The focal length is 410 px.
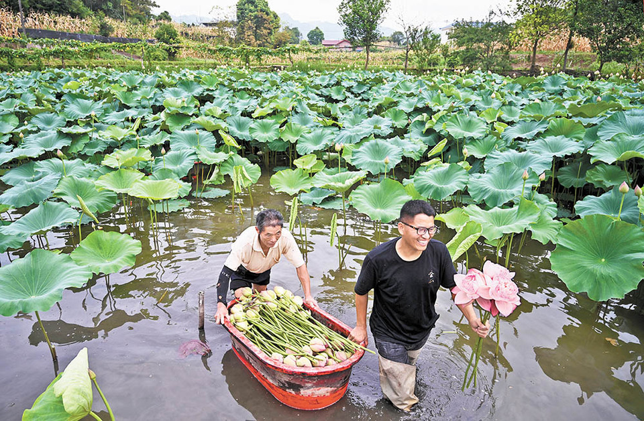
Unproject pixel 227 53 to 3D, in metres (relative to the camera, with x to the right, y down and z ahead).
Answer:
(-4.83, -8.01, 21.09)

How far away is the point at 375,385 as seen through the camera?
271 cm

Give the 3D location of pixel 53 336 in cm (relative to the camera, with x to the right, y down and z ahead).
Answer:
(-207, 97, 319)

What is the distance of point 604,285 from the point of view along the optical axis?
9.56ft

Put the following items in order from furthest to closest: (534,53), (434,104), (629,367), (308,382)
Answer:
1. (534,53)
2. (434,104)
3. (629,367)
4. (308,382)

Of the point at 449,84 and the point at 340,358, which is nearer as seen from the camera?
the point at 340,358

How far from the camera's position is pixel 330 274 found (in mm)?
4246

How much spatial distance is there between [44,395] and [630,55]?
17.9 m

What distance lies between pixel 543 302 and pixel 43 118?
7.91 meters

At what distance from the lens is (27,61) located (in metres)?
19.7

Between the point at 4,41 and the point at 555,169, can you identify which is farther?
the point at 4,41

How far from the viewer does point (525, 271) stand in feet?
13.7

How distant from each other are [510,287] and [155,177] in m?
4.44

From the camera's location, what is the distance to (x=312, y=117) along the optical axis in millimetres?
7492

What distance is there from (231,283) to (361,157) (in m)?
2.57

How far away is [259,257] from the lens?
3.17 m

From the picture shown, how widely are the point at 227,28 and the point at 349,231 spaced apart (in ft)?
144

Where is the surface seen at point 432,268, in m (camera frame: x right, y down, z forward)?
(0.61, 0.32, 2.28)

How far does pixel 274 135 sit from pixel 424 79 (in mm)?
6751

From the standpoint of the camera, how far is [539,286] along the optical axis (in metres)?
3.90

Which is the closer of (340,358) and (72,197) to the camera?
(340,358)

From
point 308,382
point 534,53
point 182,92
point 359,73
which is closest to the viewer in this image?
point 308,382

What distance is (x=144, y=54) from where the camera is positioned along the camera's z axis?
21672 mm
